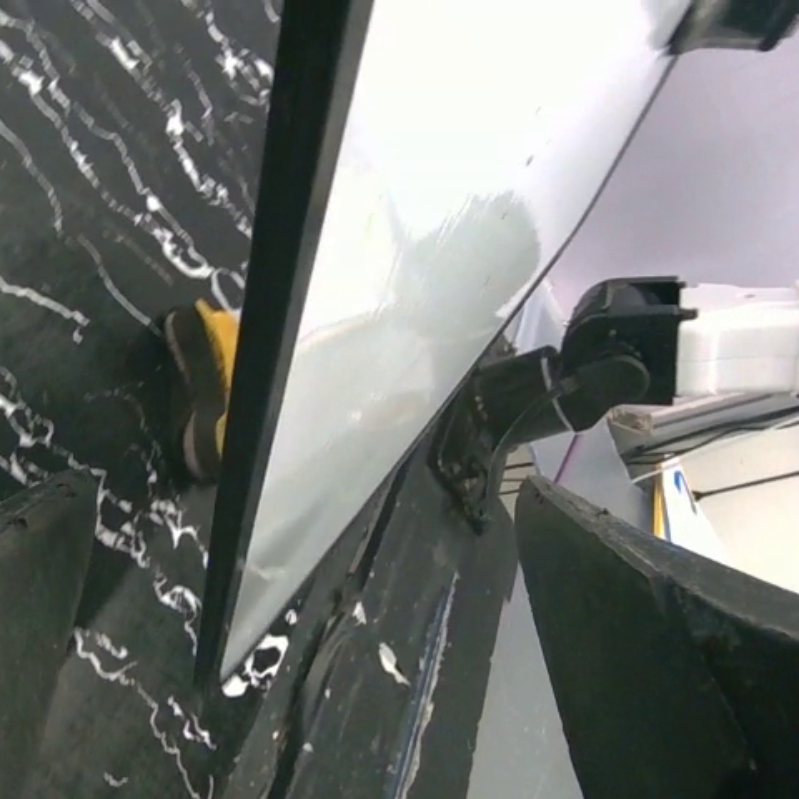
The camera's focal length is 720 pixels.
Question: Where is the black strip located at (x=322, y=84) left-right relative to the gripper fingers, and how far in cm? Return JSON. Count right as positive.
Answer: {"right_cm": 0.3}

